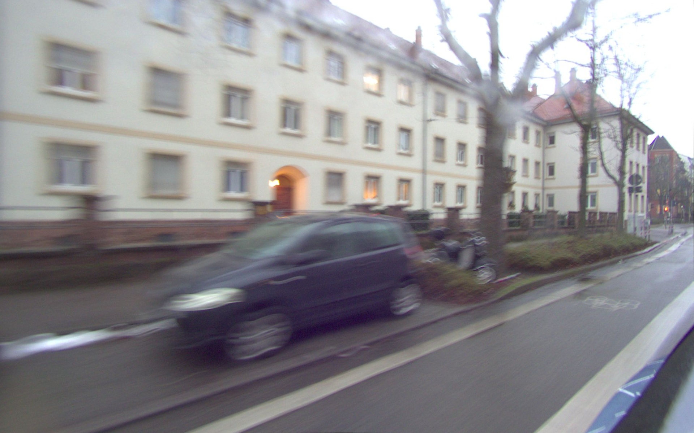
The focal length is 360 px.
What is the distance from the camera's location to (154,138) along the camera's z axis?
12943 millimetres

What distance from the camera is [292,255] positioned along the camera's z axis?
4.18 metres

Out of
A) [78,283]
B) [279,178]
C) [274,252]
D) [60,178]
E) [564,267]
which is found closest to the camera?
[274,252]

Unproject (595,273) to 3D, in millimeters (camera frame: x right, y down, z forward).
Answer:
(6690, 1559, 9480)

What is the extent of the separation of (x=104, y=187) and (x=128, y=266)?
6367 mm

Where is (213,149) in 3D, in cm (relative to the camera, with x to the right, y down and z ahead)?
(-515, -242, 1431)

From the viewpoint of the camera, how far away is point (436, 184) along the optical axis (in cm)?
2412

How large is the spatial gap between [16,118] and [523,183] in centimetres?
3364

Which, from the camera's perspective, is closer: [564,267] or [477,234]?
[477,234]

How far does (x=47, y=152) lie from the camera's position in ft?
36.1

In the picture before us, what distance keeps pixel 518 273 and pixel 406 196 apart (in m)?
14.8

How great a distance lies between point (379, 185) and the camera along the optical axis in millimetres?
20548

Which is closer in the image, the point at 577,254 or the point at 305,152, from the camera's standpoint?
the point at 577,254

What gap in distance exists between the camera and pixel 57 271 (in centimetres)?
642

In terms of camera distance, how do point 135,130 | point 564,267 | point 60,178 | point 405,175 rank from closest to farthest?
point 564,267 → point 60,178 → point 135,130 → point 405,175

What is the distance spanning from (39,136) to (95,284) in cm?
714

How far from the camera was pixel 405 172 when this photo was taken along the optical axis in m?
21.8

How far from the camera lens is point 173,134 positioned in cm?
1333

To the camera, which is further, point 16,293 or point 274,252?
point 16,293

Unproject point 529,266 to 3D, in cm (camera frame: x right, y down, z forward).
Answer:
(500, 141, 959)

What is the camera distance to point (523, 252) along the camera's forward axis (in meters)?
9.26

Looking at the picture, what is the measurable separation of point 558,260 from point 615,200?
2864cm

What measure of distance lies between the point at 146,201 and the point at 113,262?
6.45 metres
